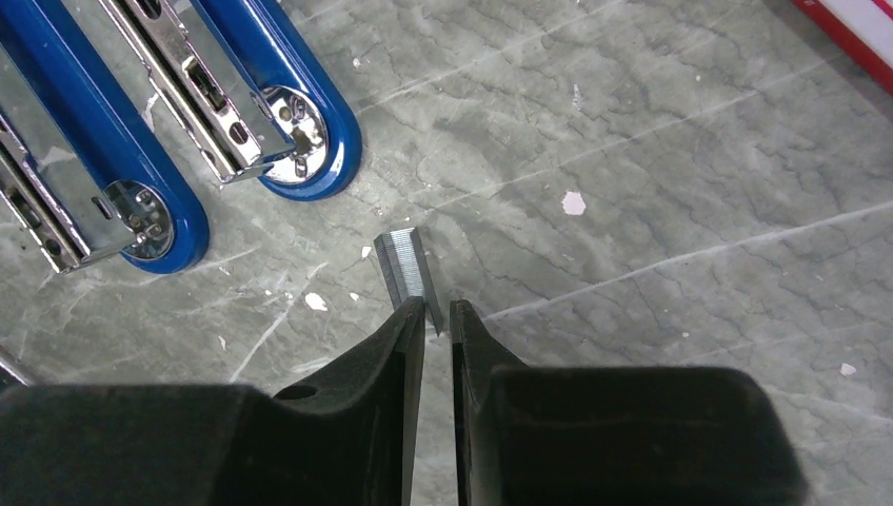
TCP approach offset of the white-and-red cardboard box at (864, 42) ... 2 cm
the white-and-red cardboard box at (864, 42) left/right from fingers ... right by 10 cm
